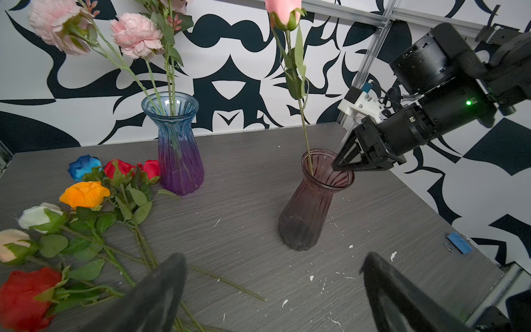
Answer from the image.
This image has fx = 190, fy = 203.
Prompt: Left or right: where is the vase at pixel (x=179, y=158) relative to the jaws? Answer in a sentence.
Response: I'm going with left.

Prompt: How far must the jaws travel forward to reach the level of the vase at pixel (x=179, y=158)? Tell me briefly.
Response: Approx. 31.6cm.

